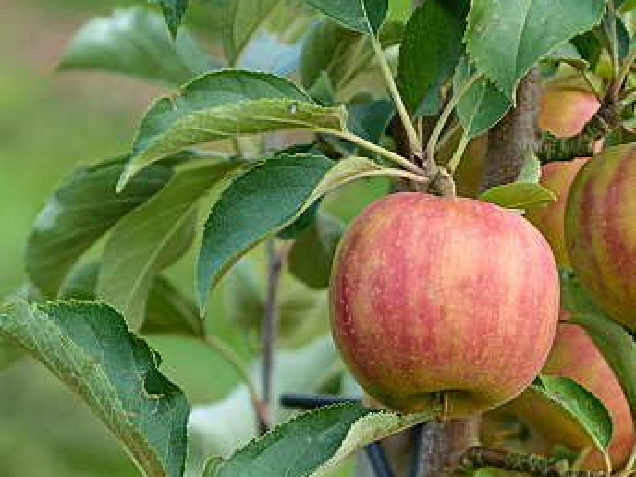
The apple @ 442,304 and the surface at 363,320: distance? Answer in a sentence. The actual distance between the apple @ 442,304 and the surface at 363,320 is close to 0.030 m.
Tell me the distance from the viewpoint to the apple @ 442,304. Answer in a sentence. The image puts the apple @ 442,304 at a depth of 0.845 m.
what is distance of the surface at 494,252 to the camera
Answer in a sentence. The z-distance from the camera to the surface at 494,252 is 0.853 m.
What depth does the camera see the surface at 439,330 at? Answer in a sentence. Judging by eye, the surface at 439,330 is 0.847 m from the camera.
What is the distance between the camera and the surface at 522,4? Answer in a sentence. Along the camera's viewing axis, the surface at 522,4 is 0.825 m out.
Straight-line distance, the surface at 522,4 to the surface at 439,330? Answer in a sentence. Measured in 3D, the distance from the surface at 522,4 to the surface at 439,330 is 0.110 m.
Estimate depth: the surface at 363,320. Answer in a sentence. The camera is separated from the surface at 363,320 by 0.857 m.
